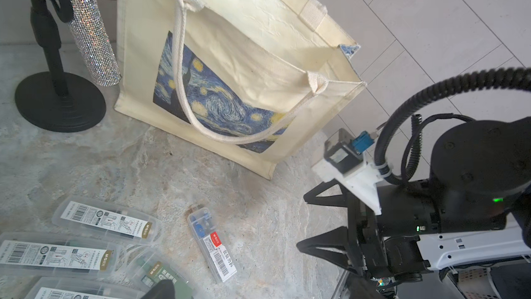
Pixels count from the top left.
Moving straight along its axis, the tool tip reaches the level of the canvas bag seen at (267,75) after 0.21 m.
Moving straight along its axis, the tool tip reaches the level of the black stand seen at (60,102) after 0.29 m.
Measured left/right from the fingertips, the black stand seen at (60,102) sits 0.33 m left.
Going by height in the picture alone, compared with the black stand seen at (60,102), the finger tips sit lower.
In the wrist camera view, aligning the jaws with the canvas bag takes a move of 0.00 m right and 0.06 m up.
